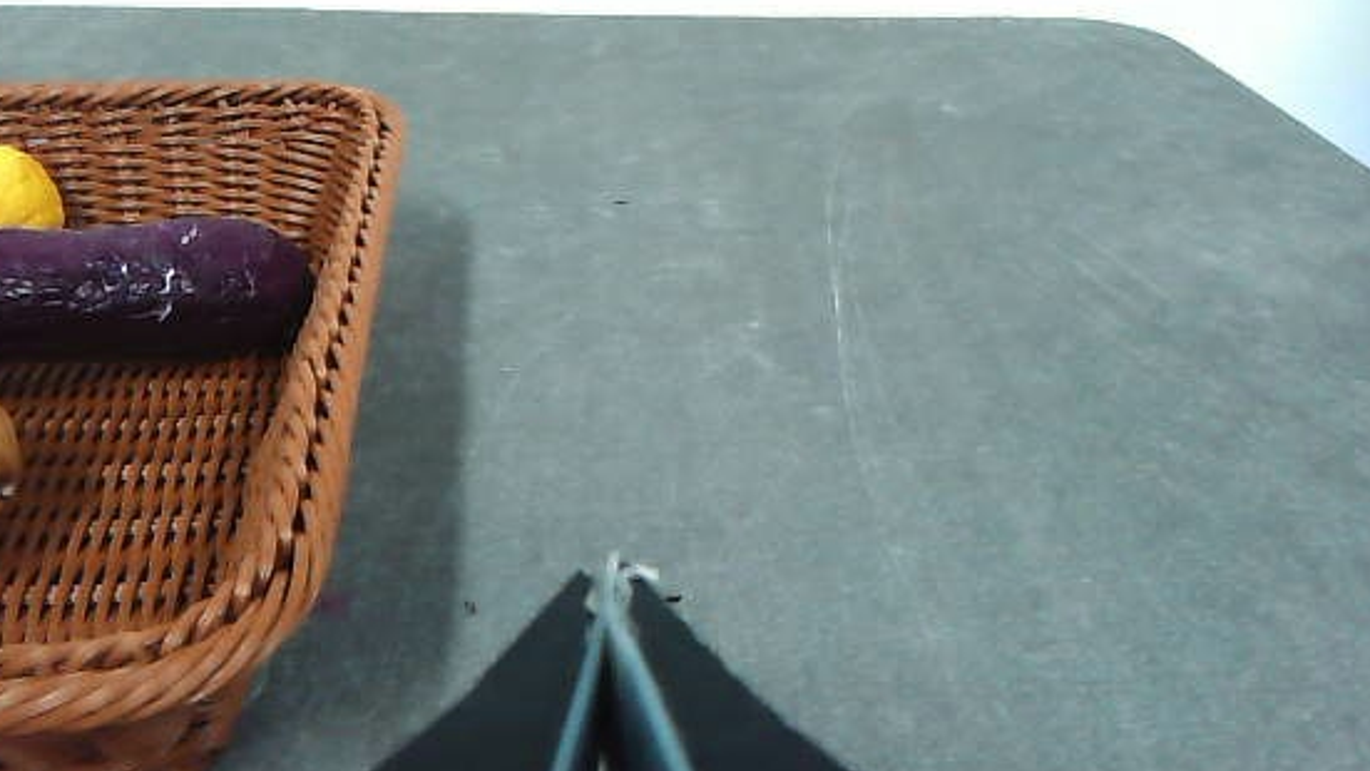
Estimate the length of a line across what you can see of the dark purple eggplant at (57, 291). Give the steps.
True span ≈ 3.5 cm
Edge pixels: (57, 231), (59, 355)
Span in pixels = √((59 − 57)² + (355 − 231)²) = 124 px
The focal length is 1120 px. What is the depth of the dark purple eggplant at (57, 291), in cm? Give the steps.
Distance = focal length × true span ÷ span in pixels = 1120 × 3.5 ÷ 124 = 31.6 cm
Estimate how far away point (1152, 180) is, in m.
0.527
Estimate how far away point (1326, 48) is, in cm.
74.7
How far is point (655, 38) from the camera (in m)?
0.686
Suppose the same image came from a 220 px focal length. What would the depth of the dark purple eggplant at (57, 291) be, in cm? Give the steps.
Distance = focal length × true span ÷ span in pixels = 220 × 3.5 ÷ 124 = 6.2 cm
